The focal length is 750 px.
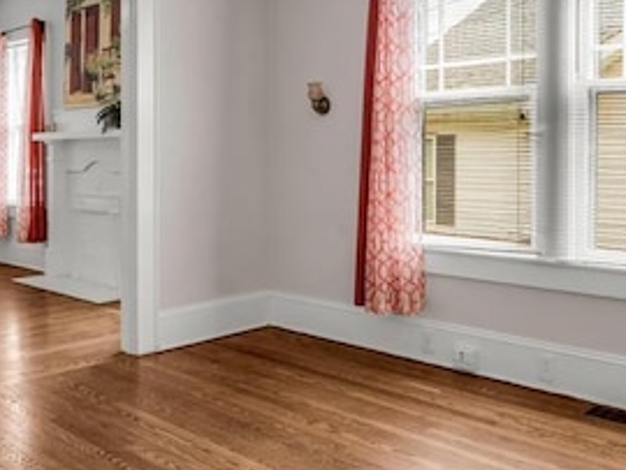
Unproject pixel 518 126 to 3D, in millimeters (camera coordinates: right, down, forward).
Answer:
(1083, -583, 3923)

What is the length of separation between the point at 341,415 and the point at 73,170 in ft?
14.3

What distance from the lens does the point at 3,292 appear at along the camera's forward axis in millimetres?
6497

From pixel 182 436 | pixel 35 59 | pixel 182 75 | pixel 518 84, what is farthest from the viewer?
pixel 35 59

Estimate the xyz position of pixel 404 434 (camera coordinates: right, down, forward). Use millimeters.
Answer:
(393, 846, 3306)

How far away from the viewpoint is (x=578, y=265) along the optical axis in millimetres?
3706

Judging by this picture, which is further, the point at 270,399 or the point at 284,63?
the point at 284,63

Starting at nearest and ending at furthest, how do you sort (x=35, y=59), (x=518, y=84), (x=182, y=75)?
(x=518, y=84) < (x=182, y=75) < (x=35, y=59)

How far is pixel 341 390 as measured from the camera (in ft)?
12.8

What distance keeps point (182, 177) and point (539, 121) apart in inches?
86.0

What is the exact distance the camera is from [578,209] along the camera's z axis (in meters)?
3.73

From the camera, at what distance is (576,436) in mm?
3270

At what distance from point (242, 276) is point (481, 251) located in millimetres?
1730

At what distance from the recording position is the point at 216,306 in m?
4.93

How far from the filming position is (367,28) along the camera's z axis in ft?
14.4

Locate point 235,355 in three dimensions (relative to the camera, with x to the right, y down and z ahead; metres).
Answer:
(-0.46, 0.70, 4.52)

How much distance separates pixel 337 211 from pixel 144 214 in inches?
47.3

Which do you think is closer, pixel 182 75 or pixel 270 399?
pixel 270 399

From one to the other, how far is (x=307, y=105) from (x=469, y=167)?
1255 mm

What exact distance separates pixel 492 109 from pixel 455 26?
1.74 ft

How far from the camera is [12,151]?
7.99m

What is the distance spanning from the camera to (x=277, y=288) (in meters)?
5.23

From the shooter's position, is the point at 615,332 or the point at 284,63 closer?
the point at 615,332
